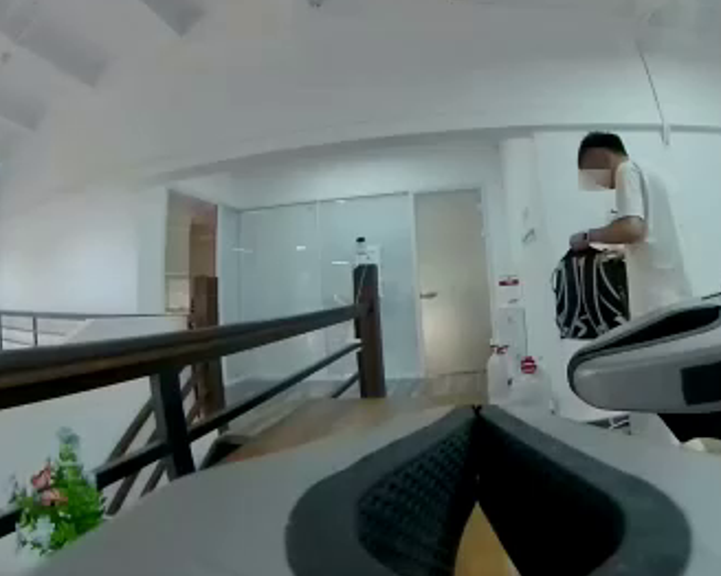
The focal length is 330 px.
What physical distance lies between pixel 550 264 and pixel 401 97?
6.322 feet

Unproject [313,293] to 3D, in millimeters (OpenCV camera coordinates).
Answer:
(-661, 79, 4833)

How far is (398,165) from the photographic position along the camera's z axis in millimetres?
4143

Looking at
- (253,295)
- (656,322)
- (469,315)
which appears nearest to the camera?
(656,322)

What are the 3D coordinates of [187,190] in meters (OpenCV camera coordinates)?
(-2.333, -1.211, 4.358)

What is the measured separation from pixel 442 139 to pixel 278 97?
1596 mm

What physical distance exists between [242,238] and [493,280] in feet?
12.107

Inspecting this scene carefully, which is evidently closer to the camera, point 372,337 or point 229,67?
point 372,337

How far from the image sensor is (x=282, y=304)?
4.965 metres

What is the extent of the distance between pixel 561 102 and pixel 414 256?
9.078 ft

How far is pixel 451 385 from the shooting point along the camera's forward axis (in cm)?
417.3

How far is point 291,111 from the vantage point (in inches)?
112.71

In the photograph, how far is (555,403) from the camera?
7.747 feet

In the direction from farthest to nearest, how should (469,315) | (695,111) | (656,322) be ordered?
(469,315)
(695,111)
(656,322)

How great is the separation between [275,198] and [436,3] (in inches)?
132.48

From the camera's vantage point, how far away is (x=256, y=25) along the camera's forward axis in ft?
9.704

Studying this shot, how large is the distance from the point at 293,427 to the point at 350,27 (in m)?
3.287

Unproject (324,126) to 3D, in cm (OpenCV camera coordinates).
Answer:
(-37.4, -138.1, 277.4)

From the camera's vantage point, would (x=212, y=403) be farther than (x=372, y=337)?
Yes

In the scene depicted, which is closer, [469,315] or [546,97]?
[546,97]

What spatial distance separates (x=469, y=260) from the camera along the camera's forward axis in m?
4.370

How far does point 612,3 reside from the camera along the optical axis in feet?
6.083

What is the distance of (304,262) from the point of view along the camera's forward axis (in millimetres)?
4859
